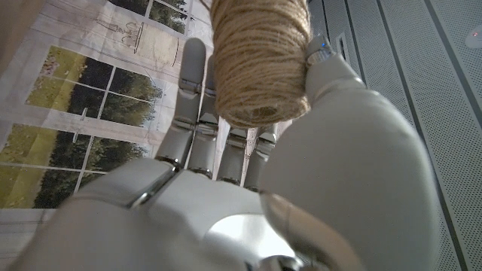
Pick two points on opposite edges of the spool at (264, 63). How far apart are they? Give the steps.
True size ≈ 5.3 cm
Endpoints: (215, 63), (304, 63)
Size in the image = 304 - 215 = 89 px
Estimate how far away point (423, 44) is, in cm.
97.9
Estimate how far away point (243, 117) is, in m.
0.10
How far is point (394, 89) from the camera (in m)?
1.05
